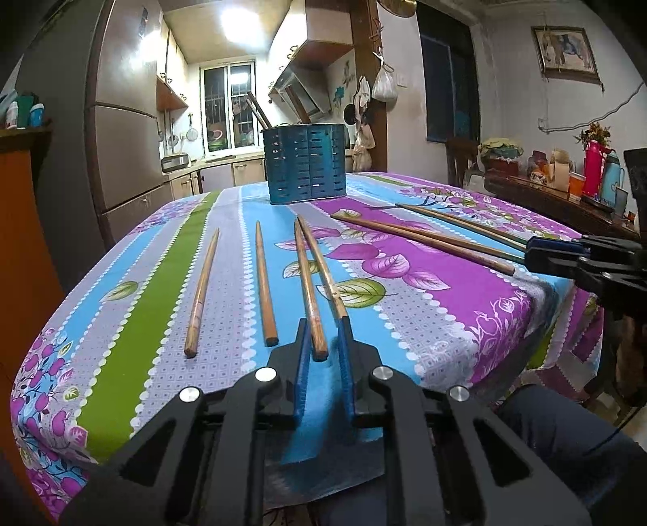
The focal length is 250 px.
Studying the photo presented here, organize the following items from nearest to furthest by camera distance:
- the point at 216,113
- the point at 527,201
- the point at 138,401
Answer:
the point at 138,401 → the point at 527,201 → the point at 216,113

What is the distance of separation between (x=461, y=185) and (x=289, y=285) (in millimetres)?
1958

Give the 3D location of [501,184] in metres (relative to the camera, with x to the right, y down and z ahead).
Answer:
(0.762, -0.361, 0.830)

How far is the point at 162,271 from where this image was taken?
21.4 cm

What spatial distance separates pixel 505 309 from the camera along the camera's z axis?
0.13m

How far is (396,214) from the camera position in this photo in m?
0.33

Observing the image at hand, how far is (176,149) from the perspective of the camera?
2.58m

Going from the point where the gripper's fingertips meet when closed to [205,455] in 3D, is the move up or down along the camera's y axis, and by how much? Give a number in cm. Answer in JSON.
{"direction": "down", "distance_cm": 2.1}

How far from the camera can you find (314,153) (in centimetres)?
40.0

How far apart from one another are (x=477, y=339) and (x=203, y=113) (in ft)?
12.18

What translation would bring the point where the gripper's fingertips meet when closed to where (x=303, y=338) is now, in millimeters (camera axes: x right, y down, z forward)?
(-9, -4, -25)

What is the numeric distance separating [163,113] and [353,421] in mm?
3605

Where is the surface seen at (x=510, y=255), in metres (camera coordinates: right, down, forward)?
(0.182, -0.012, 0.193)

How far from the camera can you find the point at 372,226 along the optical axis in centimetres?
28.0

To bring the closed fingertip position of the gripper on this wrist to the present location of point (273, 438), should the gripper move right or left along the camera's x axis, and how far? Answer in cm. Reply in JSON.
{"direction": "left", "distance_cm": 2.1}

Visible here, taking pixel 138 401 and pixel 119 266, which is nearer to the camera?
pixel 138 401

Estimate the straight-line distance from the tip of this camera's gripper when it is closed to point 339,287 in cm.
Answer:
4.9

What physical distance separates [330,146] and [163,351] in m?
0.40

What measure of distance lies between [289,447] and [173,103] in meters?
3.31

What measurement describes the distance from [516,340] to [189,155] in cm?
357.4

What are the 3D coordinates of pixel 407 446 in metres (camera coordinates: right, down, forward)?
(0.021, 0.044, 0.048)

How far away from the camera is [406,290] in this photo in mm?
164

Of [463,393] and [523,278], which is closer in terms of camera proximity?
[463,393]

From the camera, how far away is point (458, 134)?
166.9cm

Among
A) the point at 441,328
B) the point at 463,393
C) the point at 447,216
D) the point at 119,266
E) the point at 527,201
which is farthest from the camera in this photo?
the point at 527,201

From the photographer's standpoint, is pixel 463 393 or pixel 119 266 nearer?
pixel 463 393

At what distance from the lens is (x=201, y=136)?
2680 millimetres
